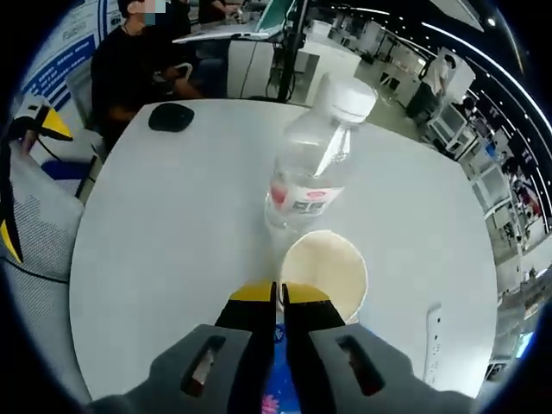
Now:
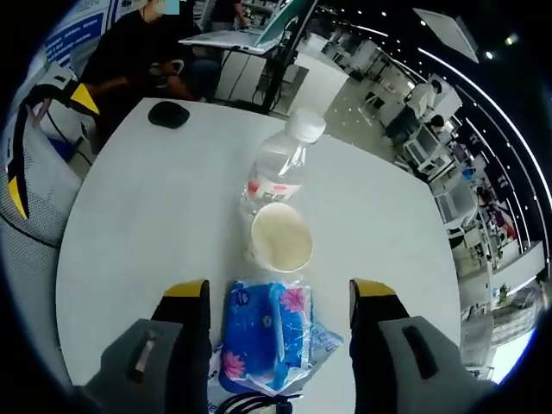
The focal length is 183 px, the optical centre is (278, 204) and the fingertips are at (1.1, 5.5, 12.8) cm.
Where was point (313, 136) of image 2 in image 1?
[362, 111]
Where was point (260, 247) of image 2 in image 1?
[297, 269]
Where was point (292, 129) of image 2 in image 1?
[328, 103]
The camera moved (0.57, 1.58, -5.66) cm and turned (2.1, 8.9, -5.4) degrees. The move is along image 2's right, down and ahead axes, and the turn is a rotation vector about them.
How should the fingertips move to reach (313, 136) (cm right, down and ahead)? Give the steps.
In image 1: (362, 111)
Lens distortion: too large to triangulate
Estimated depth ≈ 14.4 cm
Right of the camera ≈ 2.9 cm
Down from the camera ≈ -5.7 cm
From the fingertips = (right, down, depth) − fingertips = (2.9, -5.7, 14.4) − (1.1, 5.5, 12.8) = (1.8, -11.2, 1.6) cm
Would the fingertips close on that exact spot? no
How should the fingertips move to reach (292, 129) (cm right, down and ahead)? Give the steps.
In image 1: (328, 103)
Lens distortion: too large to triangulate
Estimated depth ≈ 14.4 cm
Right of the camera ≈ 1.2 cm
Down from the camera ≈ -6.2 cm
From the fingertips = (right, down, depth) − fingertips = (1.2, -6.2, 14.4) − (1.1, 5.5, 12.8) = (0.1, -11.7, 1.6) cm
Would the fingertips close on that exact spot? no
